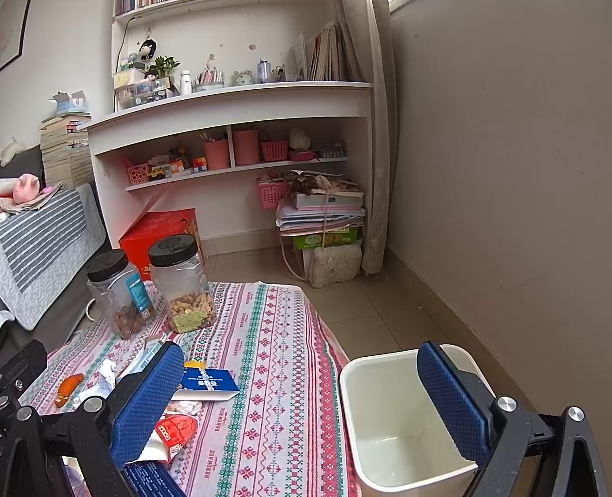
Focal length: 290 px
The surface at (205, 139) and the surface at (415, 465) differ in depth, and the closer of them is the surface at (415, 465).
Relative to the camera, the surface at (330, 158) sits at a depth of 118 cm.
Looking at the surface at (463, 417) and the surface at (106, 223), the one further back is the surface at (106, 223).
